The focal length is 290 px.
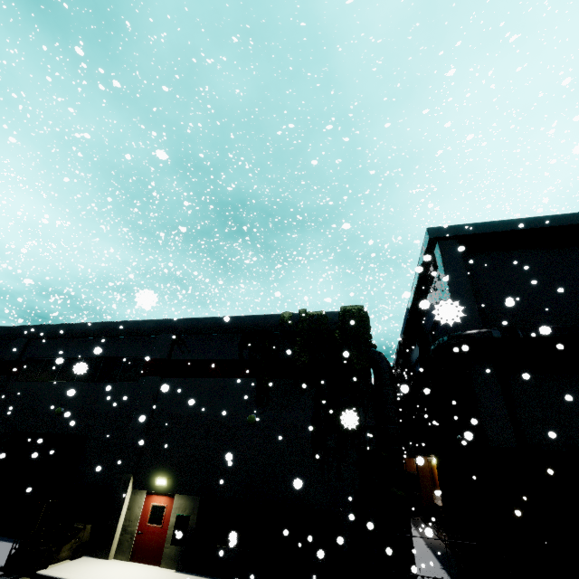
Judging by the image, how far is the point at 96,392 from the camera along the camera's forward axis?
16.3 meters

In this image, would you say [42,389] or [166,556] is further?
[42,389]

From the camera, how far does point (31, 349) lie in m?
19.1

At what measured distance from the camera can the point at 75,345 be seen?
1839 cm

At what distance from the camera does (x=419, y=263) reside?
1862cm

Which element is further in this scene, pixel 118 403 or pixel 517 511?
pixel 118 403

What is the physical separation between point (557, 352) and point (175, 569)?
713 inches

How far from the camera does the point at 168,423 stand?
47.4 ft

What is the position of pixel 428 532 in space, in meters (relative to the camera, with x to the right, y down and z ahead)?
(2.20, 3.85, 4.59)

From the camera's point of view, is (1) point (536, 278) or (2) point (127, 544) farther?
(1) point (536, 278)

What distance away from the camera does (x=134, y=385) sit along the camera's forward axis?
16.0m

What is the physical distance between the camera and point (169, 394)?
15.2m

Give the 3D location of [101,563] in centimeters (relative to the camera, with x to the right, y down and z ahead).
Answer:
(-753, 1097, 1161)

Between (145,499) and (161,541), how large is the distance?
182 cm

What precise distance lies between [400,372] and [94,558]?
117ft

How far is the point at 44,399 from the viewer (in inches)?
664

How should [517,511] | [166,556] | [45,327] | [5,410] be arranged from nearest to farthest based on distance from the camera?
[517,511], [166,556], [5,410], [45,327]

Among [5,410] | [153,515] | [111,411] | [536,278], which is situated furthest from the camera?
[5,410]

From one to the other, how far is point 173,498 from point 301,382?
7.53 metres

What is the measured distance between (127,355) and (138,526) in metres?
8.36

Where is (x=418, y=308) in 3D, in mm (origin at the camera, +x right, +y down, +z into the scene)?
(10256, 1547, 23031)

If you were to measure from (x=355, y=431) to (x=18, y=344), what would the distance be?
2215 cm

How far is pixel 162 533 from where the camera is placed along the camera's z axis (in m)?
12.2
